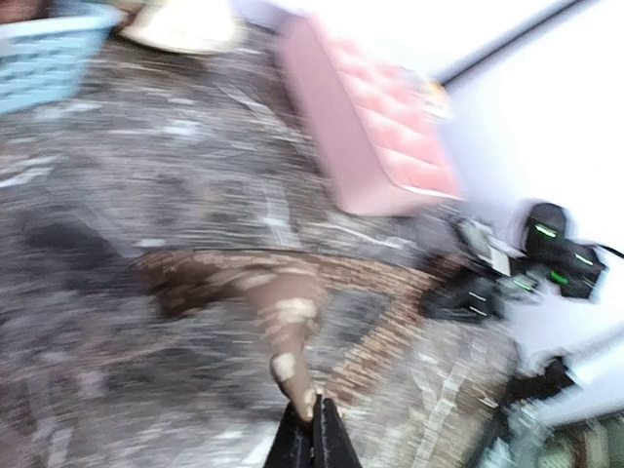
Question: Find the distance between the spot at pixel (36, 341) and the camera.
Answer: Somewhere near 13.6 centimeters.

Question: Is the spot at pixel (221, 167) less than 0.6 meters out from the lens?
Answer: yes

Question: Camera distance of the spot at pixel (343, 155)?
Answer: 34.8 centimeters.

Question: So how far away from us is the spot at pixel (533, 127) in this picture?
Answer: I'd say 67.9 centimeters.

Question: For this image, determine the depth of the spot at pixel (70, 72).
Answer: Estimated at 17.9 centimeters.

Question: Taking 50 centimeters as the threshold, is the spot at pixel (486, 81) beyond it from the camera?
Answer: yes

